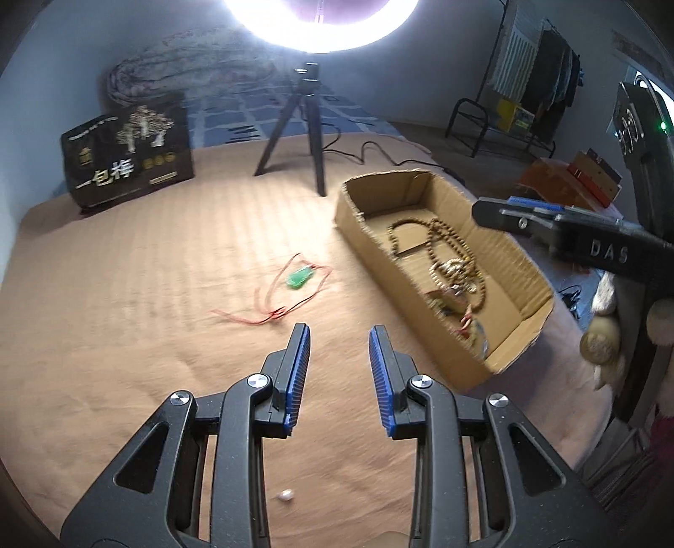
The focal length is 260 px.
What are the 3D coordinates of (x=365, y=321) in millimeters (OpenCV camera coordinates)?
(27, 54, 251)

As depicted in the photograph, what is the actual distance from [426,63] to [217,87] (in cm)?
146.6

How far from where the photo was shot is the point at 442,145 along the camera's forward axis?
5.106ft

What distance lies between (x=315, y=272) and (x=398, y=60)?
5.906ft

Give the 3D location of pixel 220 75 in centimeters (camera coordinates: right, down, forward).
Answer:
(-45.7, -74.5, 73.7)

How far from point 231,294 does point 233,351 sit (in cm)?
6.2

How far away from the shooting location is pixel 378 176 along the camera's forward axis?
316 millimetres

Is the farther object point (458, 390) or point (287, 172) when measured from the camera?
point (287, 172)

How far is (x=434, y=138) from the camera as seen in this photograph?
162.1 centimetres

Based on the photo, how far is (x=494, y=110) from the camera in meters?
1.495

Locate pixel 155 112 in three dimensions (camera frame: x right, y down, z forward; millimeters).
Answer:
(-277, -233, 269)

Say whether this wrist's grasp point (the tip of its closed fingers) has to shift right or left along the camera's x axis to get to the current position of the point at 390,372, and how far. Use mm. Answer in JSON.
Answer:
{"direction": "right", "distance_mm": 19}

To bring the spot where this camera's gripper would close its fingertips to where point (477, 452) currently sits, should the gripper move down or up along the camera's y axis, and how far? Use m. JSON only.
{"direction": "down", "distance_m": 0.024}

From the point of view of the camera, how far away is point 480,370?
0.174 metres

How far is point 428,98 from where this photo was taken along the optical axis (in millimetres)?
1613

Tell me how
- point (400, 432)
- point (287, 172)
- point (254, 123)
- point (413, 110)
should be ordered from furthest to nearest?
1. point (413, 110)
2. point (254, 123)
3. point (287, 172)
4. point (400, 432)

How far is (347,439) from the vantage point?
0.578 feet

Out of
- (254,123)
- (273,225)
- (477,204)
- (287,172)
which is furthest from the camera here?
(254,123)

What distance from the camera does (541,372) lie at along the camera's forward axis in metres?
0.229

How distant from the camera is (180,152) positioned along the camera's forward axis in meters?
0.331

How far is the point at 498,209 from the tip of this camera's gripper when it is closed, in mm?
118

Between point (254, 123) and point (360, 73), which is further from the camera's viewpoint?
point (360, 73)

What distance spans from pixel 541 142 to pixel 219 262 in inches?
111.09

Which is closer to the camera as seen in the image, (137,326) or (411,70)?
(137,326)

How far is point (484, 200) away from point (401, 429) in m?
0.136

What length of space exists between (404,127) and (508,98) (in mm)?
944

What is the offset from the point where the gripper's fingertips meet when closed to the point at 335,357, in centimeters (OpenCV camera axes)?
(-0.1, 4.7, 9.2)
